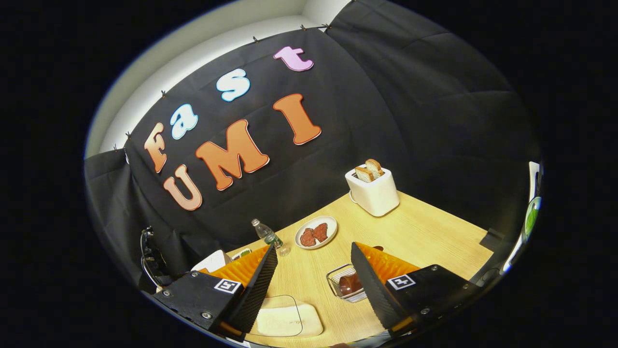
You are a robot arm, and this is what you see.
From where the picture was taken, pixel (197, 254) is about 82.3 cm away.
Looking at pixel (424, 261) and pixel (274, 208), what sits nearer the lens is pixel (424, 261).
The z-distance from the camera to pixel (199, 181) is 73.2 cm.
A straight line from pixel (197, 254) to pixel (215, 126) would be 106.9 cm long.
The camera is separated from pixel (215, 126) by 68.1 cm.
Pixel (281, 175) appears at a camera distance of 80.8 cm.
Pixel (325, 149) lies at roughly 81.5 cm from the camera.
